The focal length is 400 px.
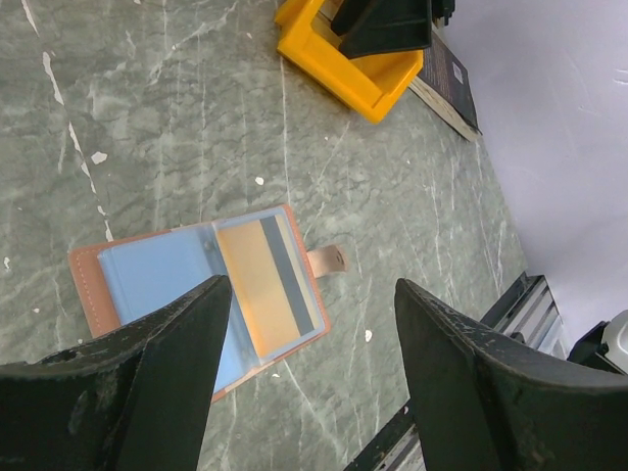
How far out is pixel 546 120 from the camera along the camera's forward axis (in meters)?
0.614

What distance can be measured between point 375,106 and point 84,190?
0.849ft

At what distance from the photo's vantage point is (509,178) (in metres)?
0.671

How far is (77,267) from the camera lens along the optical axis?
7.87 inches

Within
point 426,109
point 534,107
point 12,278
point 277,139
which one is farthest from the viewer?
point 534,107

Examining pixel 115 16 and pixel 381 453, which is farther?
pixel 381 453

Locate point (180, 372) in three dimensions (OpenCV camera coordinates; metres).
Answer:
(-0.033, 0.034, 0.098)

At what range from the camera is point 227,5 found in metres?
0.326

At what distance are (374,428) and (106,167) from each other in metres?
0.275

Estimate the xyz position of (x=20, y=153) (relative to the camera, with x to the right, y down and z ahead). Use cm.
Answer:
(-14.9, -4.2, 20.2)

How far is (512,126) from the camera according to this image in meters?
0.648

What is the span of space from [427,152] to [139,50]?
351mm

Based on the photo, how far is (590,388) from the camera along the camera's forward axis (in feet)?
0.165

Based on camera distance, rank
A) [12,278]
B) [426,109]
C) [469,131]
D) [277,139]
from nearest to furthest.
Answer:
[12,278]
[277,139]
[426,109]
[469,131]

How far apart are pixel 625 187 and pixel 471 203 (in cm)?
23.7

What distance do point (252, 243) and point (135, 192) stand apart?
79 millimetres

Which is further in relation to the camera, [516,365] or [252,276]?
[252,276]

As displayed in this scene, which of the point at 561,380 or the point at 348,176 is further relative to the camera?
the point at 348,176

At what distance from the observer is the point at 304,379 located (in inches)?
11.34

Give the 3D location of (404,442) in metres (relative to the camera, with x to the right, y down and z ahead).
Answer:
(0.080, 0.183, 0.349)

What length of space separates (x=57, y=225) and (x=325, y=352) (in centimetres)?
19.9

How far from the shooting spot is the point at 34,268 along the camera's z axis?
19.4 centimetres

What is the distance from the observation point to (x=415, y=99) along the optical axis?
20.23 inches
